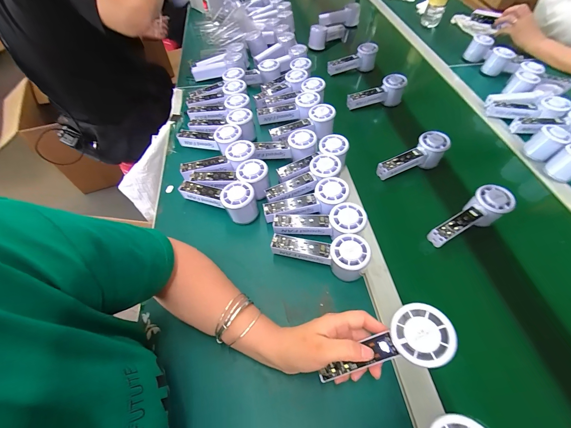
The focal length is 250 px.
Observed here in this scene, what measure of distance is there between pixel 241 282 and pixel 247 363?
0.114m

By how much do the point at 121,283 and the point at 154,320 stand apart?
0.548 feet

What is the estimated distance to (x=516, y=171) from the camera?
0.612 m

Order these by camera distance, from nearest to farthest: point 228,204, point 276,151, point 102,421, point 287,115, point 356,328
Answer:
point 102,421, point 356,328, point 228,204, point 276,151, point 287,115

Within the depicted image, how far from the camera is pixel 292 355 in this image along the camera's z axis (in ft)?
0.939

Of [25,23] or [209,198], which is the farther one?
[25,23]

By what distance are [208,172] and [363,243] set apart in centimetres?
31.6

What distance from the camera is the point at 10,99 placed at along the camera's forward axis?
129.4 centimetres

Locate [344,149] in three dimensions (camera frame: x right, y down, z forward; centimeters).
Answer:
(11.5, -12.6, 49.4)

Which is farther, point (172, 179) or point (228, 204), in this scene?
point (172, 179)

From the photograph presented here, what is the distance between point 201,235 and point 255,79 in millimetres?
475

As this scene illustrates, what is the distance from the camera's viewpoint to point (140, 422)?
0.212 metres

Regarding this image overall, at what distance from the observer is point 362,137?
785mm

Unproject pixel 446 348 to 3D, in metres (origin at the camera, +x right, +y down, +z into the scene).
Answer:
(0.155, 0.130, 0.245)

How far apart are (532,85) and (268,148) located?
72.1 cm

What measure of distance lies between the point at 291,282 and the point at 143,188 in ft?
1.900

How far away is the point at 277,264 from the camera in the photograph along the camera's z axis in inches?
16.65

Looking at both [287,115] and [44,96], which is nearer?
[287,115]

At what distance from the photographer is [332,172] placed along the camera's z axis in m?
0.456

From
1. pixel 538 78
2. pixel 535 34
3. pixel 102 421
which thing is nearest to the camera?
pixel 102 421

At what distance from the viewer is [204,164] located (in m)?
0.505

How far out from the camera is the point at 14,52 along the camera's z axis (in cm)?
68.7

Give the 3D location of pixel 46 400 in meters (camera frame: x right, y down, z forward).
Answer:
(-0.154, 0.120, 0.164)
